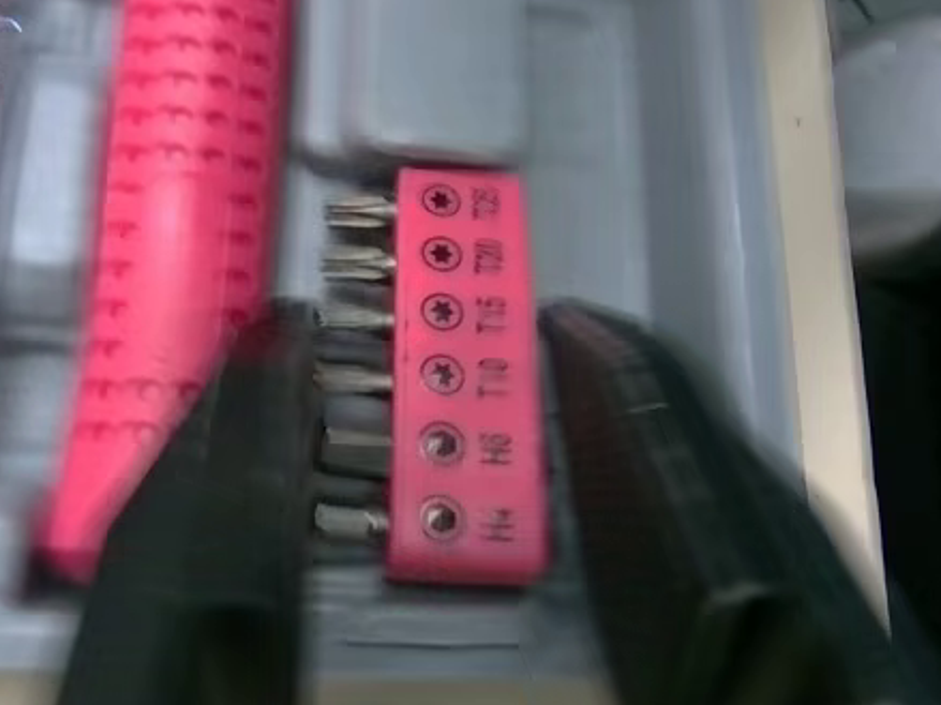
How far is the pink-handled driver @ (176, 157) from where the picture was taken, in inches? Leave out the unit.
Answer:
3.7
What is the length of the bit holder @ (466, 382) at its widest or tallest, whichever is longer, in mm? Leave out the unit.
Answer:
47
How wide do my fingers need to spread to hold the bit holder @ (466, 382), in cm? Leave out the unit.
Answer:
1.5
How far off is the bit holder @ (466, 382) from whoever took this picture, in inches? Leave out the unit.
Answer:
3.6
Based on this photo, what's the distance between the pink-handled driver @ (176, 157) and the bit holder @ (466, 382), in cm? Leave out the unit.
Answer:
4.1
